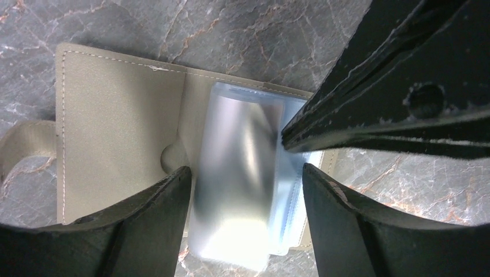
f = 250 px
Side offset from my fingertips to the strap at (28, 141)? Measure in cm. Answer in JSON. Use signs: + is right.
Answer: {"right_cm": -11.8}
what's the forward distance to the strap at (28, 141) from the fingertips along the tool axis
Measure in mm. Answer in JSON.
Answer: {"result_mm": 5}
